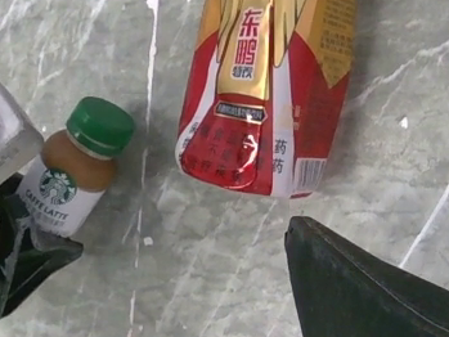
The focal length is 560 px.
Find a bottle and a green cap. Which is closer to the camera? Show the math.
Bottle: at (265, 91), depth: about 25.9 cm
Green cap: at (99, 122), depth: about 34.8 cm
Comparison: 25.9 < 34.8
Answer: bottle
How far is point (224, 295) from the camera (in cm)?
34.5
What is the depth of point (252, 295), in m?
0.334
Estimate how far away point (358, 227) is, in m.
0.297
